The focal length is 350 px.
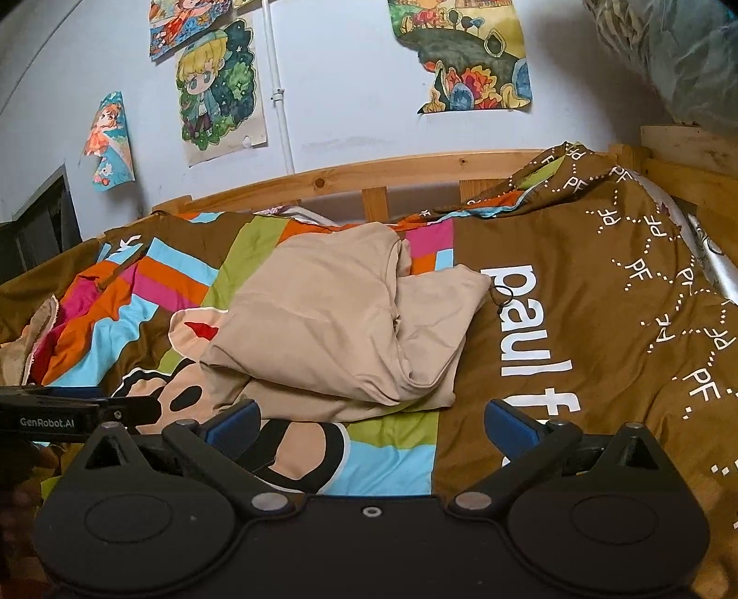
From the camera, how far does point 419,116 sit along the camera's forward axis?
0.635m

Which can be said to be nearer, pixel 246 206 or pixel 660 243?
pixel 660 243

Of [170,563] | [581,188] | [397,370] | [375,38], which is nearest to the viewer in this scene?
[170,563]

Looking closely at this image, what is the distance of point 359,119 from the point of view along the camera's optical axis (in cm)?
66.6

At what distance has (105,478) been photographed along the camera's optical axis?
0.046 meters

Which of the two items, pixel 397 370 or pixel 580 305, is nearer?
pixel 397 370

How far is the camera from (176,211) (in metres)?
0.758

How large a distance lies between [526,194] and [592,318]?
0.269 metres

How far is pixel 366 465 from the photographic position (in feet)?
0.824

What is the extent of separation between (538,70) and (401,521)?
770mm

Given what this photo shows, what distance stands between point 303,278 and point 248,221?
341 millimetres

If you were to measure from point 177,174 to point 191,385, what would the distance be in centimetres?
70.0

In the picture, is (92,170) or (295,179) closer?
(295,179)

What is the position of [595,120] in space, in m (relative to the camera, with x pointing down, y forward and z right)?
(-0.379, 0.534, 0.463)

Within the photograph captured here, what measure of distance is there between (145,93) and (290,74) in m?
0.485

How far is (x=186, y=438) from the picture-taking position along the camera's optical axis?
2.89 inches

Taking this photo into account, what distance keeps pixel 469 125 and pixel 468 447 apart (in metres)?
0.610

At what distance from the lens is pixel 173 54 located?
25.72 inches

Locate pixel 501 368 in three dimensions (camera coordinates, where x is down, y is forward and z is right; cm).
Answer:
(6.5, 31.2, 12.7)

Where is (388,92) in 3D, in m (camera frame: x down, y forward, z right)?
(-0.430, 0.627, 0.038)

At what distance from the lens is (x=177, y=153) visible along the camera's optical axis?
30.75 inches

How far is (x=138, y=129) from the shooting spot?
2.530 feet

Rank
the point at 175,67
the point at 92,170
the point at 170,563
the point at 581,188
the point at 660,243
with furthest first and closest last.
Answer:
the point at 92,170 > the point at 175,67 > the point at 581,188 > the point at 660,243 > the point at 170,563
